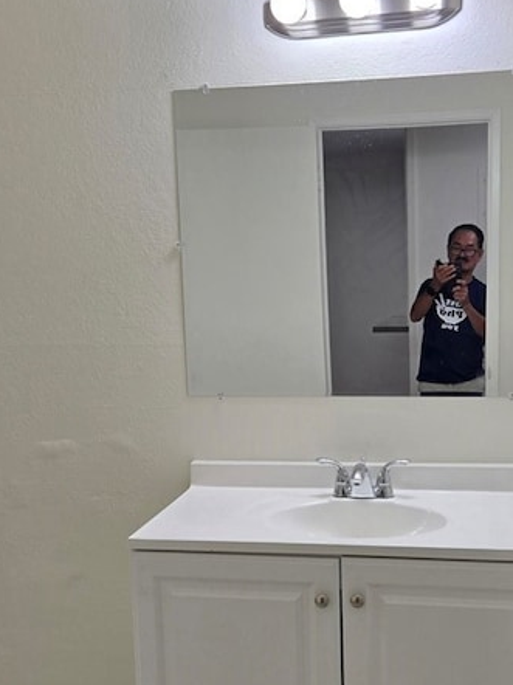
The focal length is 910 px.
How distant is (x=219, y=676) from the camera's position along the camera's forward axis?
1.96m

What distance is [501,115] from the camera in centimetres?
221

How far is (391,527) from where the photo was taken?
2178mm

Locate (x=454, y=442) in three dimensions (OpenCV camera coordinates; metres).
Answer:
(0.51, 0.26, 2.31)

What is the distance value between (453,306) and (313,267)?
1.21 feet

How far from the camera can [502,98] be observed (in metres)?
2.21

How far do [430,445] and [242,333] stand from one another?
1.86 ft

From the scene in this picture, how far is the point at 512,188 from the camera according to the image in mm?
2218

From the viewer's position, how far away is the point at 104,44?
2.42 m

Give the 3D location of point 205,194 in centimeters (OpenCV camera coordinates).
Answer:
(-13, -38, 240)

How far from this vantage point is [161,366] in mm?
2465

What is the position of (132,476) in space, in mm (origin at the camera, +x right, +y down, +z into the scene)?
(-339, 370, 2513)

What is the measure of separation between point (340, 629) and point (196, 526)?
0.40 metres

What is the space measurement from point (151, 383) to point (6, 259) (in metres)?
0.52

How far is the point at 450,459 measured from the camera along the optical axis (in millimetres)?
2319

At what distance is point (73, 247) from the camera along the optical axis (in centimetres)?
249

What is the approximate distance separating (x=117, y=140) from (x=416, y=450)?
1124 millimetres

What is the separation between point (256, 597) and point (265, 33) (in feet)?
4.51

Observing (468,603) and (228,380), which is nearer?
(468,603)

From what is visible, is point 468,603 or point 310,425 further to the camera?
point 310,425

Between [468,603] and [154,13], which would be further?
[154,13]
